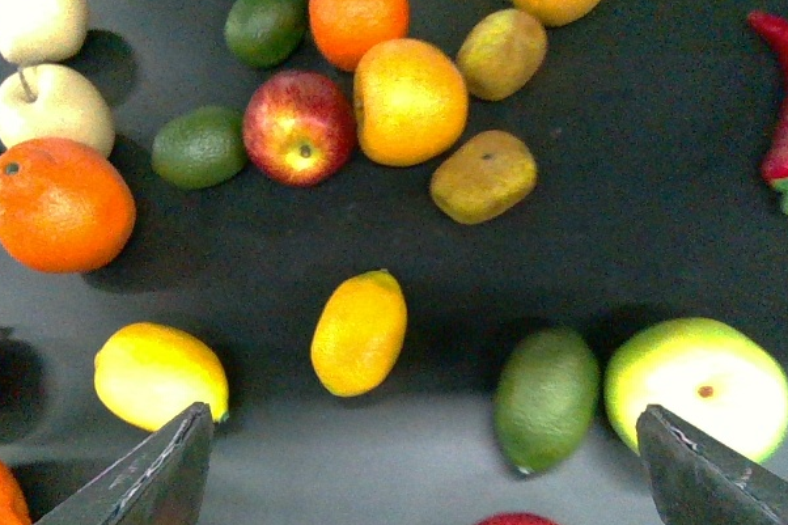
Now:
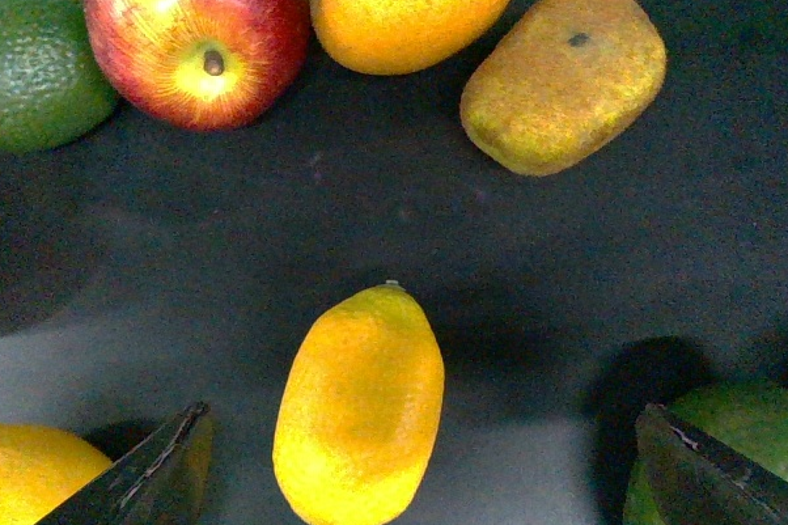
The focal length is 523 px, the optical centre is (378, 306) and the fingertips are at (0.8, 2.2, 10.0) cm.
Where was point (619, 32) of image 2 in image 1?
[508, 154]
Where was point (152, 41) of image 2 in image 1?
[279, 139]
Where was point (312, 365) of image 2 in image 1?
[335, 304]
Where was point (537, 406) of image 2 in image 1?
[456, 352]
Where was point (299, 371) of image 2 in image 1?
[327, 308]
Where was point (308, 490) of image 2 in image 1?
[326, 366]
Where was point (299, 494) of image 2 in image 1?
[321, 369]
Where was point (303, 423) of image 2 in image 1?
[327, 332]
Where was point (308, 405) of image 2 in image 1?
[331, 323]
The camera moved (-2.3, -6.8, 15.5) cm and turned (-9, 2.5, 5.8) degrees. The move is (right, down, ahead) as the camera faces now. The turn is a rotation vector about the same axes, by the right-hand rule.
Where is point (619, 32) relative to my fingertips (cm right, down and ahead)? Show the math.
In image 1: (508, 154)
Lens distortion: small
With the camera's turn undone = (508, 154) rotated by (9, -2.5, -5.8) degrees = (470, 50)
Disparity in x = 470 - 619 = -149 px
Pixels from centre = 470 - 378 = 92 px
Depth = (focal length * move right - pixels from centre * move ahead) / disparity = (523 * (-2.3) - 92 * 15.5) / (-149) = (-1202.9 - 1426) / (-149) = -2628.9 / (-149) = 17.6 cm
Right of the camera: about 8.3 cm
Down from the camera: about -9.3 cm
Offset = (right, down, depth) - fingertips = (8.3, -9.3, 17.6) - (0.8, 2.2, 10.0) = (7.5, -11.5, 7.6) cm
Would the fingertips close on that exact spot? no
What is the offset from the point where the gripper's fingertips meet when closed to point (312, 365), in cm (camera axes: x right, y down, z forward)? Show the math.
In image 1: (335, 304)
Lens distortion: small
With the camera's turn undone = (335, 304) rotated by (9, -2.5, -5.8) degrees = (307, 227)
Disparity in y = 227 - 365 = -138 px
Pixels from centre = 227 - 306 = -79 px
Depth = (focal length * move down - pixels from centre * move ahead) / disparity = (523 * (-6.8) - (-79) * 15.5) / (-138) = (-3556.4 - (-1224.5)) / (-138) = -2331.9 / (-138) = 16.9 cm
Right of the camera = (x - centre x) * depth / focal length = (312 - 378) * 16.9 / 523 = -2.1 cm
Down from the camera = (y - centre y) * depth / focal length = (365 - 306) * 16.9 / 523 = 1.9 cm
Offset = (right, down, depth) - fingertips = (-2.1, 1.9, 16.9) - (0.8, 2.2, 10.0) = (-2.9, -0.3, 6.9) cm
Would the fingertips close on that exact spot? no
